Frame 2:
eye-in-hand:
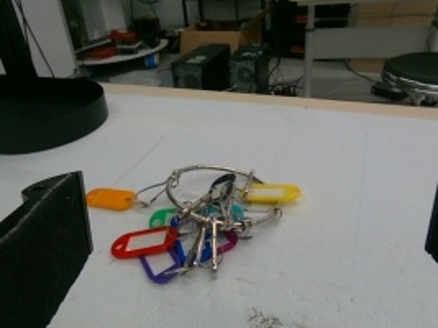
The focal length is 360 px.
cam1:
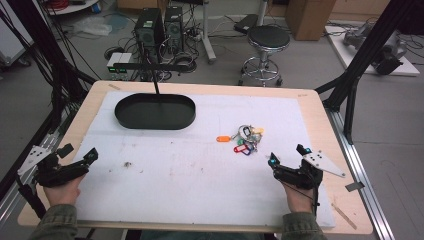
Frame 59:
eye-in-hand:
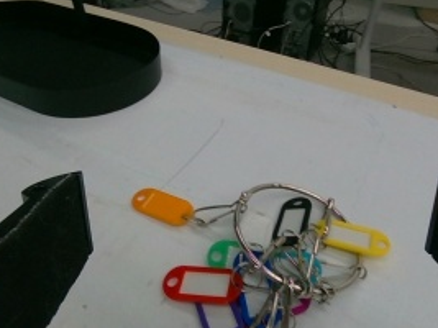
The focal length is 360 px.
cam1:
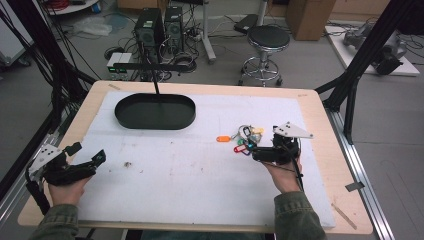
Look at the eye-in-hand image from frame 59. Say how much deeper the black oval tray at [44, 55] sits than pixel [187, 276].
by 8.2 inches

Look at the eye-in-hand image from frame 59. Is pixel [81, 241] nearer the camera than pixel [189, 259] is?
yep

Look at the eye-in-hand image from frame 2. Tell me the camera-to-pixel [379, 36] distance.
I'd estimate 76.3 inches.

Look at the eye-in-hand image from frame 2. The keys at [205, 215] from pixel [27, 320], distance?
Around 7.1 inches.

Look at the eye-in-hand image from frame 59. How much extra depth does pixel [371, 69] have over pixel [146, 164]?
Just about 58.0 inches.

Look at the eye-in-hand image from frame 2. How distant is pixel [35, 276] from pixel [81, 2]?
Roughly 128.9 inches in a straight line.

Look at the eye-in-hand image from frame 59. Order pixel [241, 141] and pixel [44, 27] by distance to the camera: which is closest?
Pixel [241, 141] sits closer.

